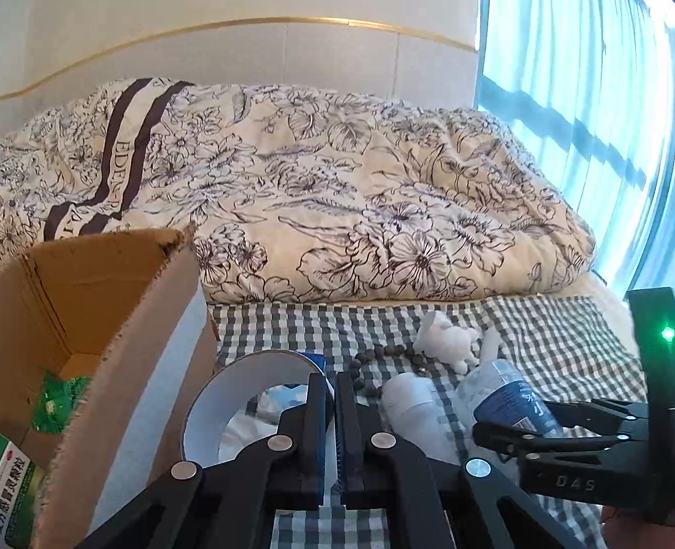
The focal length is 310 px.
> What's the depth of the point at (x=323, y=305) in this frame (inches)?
14.8 inches
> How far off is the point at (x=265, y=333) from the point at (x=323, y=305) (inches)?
3.1 inches
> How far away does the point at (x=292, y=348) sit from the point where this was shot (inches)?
12.8 inches
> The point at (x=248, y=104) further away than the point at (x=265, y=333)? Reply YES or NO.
YES
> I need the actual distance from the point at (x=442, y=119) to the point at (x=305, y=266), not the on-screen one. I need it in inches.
20.5 inches
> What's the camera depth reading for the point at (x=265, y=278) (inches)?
14.3 inches
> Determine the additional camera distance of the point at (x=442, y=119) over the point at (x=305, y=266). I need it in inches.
10.1 inches
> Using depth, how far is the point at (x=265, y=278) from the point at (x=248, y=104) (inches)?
18.9 inches
